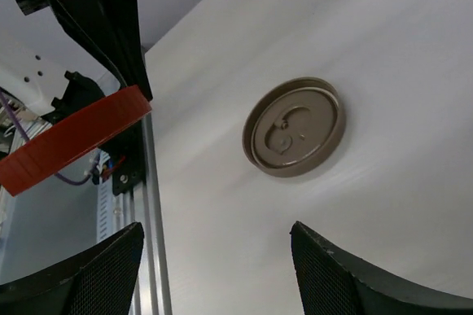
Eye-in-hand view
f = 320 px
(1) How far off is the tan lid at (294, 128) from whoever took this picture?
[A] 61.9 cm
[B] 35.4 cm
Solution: [B] 35.4 cm
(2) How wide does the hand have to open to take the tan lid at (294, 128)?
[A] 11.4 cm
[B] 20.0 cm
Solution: [A] 11.4 cm
